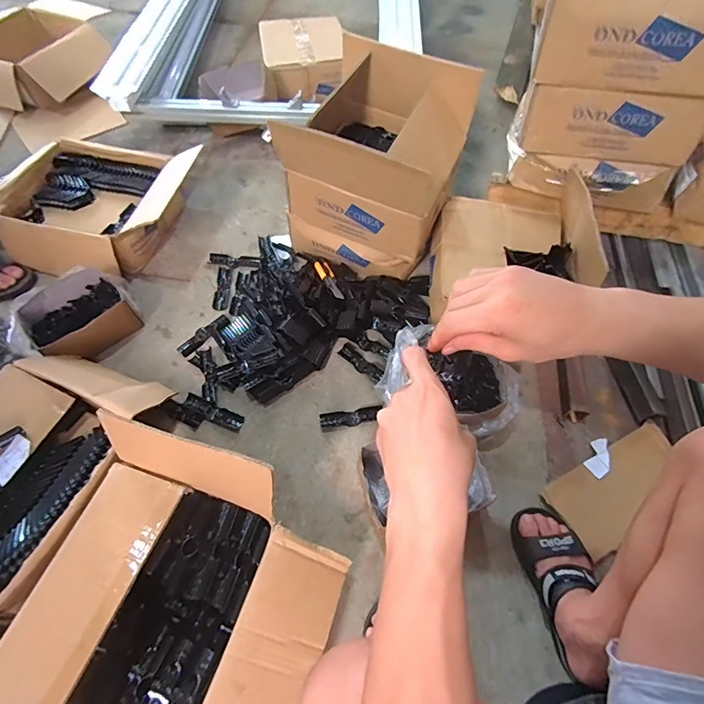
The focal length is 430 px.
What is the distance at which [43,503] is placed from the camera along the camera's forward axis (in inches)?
27.88

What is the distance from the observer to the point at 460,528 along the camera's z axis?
11.46 inches

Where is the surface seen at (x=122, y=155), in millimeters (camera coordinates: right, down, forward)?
(-591, -505, 1094)

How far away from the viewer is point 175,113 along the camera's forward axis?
119.6 cm

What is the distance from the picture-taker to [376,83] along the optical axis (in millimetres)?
901

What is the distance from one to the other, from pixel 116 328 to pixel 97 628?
57.3 centimetres

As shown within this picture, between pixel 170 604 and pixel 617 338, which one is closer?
pixel 617 338

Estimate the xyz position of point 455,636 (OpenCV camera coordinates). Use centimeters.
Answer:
(6.6, 18.0, 26.9)

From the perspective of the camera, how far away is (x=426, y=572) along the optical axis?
278 millimetres

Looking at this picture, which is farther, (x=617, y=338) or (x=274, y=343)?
(x=274, y=343)

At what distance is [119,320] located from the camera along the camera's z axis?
0.912 meters

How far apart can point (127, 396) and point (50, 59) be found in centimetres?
121.0

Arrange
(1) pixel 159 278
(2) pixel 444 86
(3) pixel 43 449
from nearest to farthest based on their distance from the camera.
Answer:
(3) pixel 43 449 < (2) pixel 444 86 < (1) pixel 159 278

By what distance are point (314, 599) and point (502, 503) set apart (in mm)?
379

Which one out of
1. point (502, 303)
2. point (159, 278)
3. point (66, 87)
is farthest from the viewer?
point (66, 87)

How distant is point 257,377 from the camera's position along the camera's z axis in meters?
0.890

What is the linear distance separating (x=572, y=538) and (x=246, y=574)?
543 mm

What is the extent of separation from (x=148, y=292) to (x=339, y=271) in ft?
1.529

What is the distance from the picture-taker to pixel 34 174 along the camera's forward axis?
1066 mm

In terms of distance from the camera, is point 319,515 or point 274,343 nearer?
point 319,515

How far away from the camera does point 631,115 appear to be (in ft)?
2.537

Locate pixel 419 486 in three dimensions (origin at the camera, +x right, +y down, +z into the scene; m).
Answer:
(0.050, 0.099, 0.312)

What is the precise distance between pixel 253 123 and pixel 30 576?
1142mm
